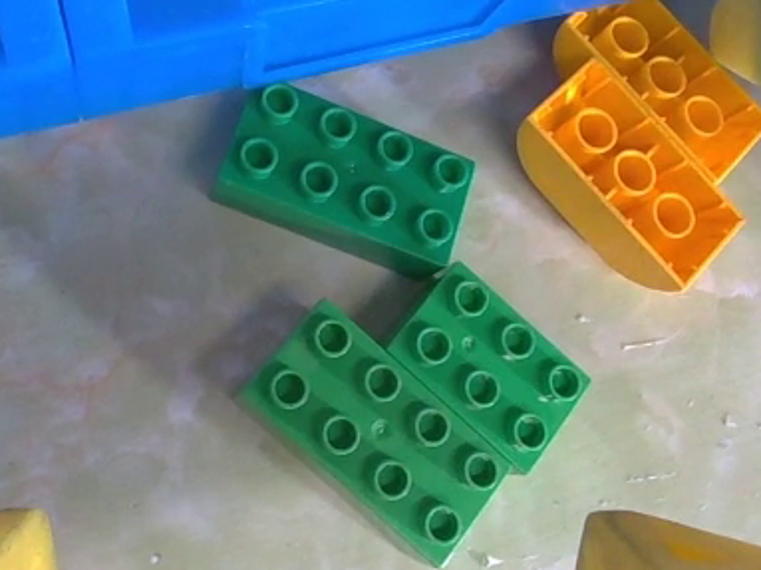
When the orange lego located at (599, 157) is pulled away from the green brick located at (312, 167), which side of the orange lego located at (599, 157) goes first, right or left?
=> right
Which way, left or right, is the wrong direction to pan the camera to centre the orange lego located at (599, 157)?
=> left
